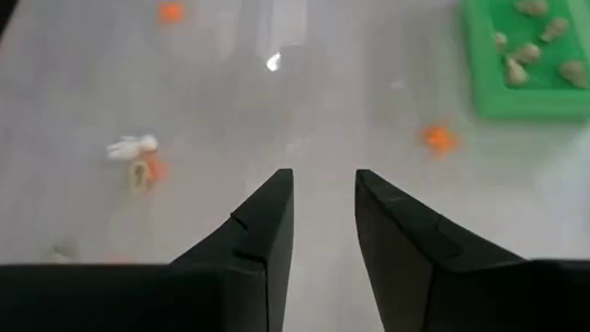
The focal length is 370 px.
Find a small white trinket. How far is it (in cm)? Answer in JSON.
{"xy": [557, 28], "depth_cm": 29.9}
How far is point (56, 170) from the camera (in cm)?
28.3
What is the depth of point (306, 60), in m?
0.316
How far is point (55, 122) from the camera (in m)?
0.302
